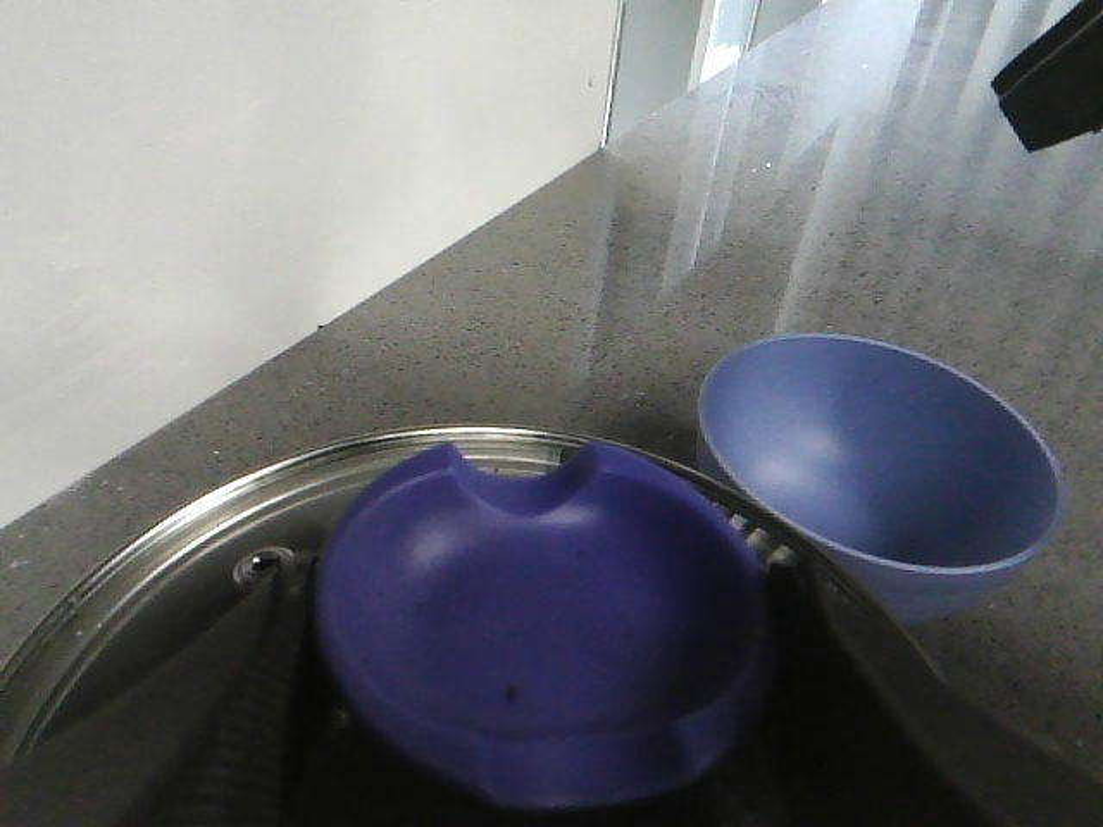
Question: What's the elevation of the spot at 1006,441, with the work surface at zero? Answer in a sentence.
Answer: It's 5.8 cm up.

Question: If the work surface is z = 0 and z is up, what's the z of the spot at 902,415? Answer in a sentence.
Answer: Its height is 3.9 cm.

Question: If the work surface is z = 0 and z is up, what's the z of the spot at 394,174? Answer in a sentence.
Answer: Its height is 7.1 cm.

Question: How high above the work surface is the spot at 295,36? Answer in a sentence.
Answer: It's 16.3 cm up.

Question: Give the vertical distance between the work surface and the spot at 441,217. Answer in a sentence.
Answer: Its height is 2.3 cm.

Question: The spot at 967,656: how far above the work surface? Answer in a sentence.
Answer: It's 0.0 cm up.

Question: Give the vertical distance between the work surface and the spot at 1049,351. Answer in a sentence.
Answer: It's 0.0 cm up.

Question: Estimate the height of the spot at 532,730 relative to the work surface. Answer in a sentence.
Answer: Its height is 20.2 cm.

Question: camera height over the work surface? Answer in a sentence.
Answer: It's 29.3 cm up.

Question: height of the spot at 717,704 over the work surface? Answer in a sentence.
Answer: It's 20.6 cm up.

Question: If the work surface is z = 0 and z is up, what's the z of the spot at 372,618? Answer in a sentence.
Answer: Its height is 20.6 cm.

